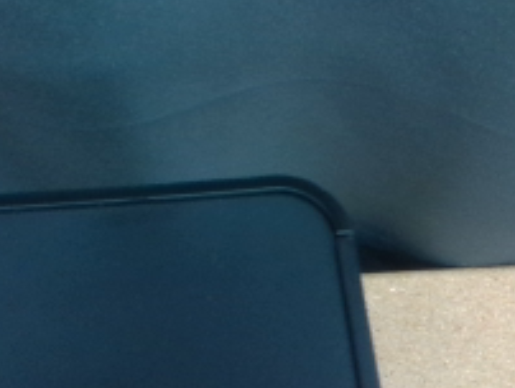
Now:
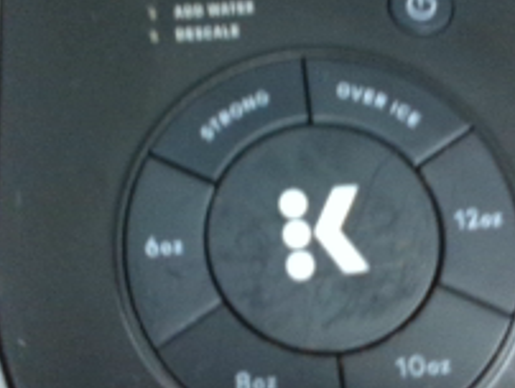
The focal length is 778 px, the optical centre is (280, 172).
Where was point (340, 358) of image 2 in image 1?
out of view
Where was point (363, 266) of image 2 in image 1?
out of view
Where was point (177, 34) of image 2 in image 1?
out of view
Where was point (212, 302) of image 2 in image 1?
out of view
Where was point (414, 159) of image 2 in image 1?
out of view
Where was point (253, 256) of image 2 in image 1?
out of view
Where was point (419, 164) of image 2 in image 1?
out of view
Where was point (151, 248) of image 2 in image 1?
out of view
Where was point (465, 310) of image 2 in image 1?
out of view
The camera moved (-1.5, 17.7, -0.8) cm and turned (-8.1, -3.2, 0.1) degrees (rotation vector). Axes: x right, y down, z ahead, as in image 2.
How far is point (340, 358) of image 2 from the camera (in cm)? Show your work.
In image 1: out of view, so can't triangulate
Depth ≈ 12.2 cm
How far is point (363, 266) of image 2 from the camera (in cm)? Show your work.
In image 1: out of view, so can't triangulate
Depth ≈ 12.7 cm
